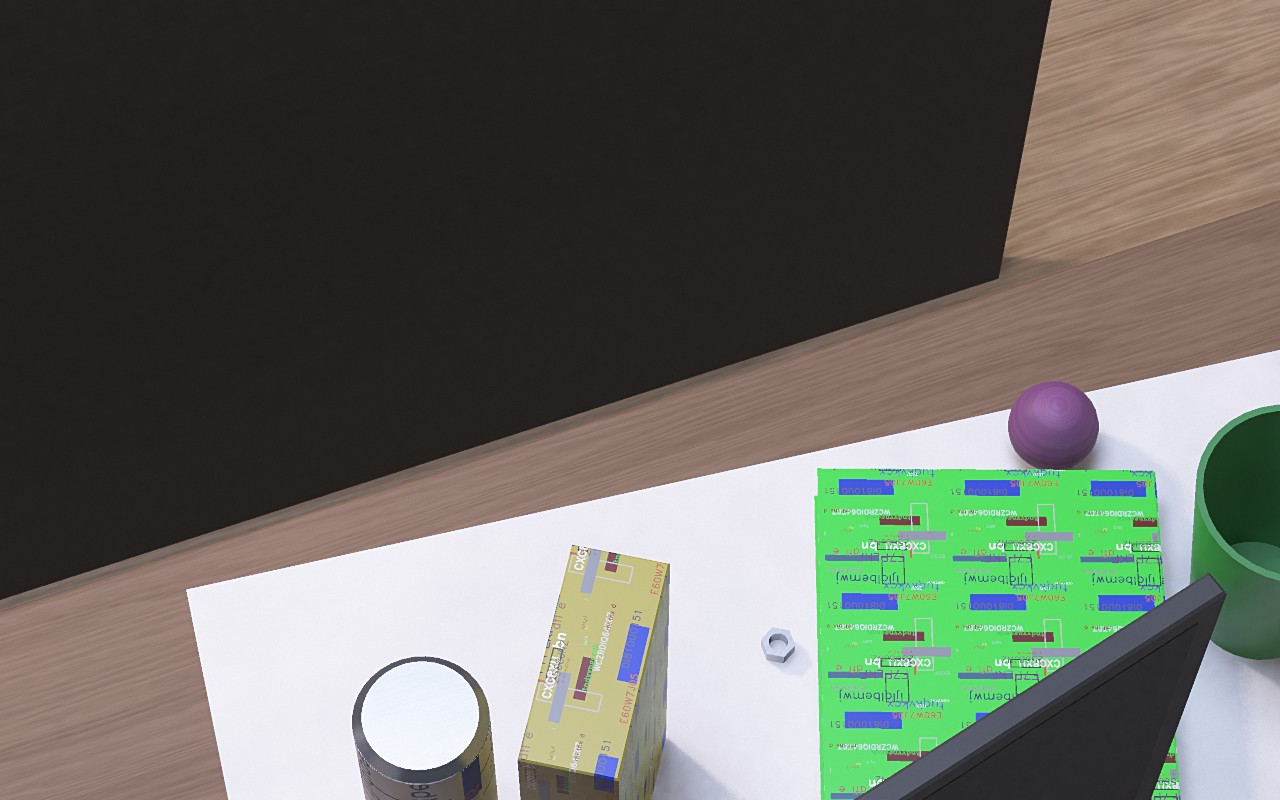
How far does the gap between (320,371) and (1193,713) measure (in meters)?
0.81

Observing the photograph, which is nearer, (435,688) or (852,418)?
(435,688)

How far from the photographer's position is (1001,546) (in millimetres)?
1417

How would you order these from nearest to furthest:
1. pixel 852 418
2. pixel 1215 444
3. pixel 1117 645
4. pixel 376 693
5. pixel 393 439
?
pixel 1117 645 → pixel 376 693 → pixel 1215 444 → pixel 852 418 → pixel 393 439

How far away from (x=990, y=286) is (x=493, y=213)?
0.46m

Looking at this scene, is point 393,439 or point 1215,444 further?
point 393,439

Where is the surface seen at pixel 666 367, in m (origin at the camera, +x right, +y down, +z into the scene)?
(0.018, -0.022, 2.238)

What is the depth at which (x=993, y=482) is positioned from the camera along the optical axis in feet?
4.70

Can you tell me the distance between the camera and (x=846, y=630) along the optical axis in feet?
4.59

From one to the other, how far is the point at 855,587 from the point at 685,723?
0.09m

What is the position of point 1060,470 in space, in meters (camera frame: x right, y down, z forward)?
(0.183, 0.031, 1.435)

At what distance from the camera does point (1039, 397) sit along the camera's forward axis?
1440mm

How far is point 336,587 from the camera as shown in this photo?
1437 mm

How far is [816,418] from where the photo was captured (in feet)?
4.86

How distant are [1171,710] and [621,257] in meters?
1.13

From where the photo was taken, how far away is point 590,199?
2016mm

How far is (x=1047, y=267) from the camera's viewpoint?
2306 millimetres
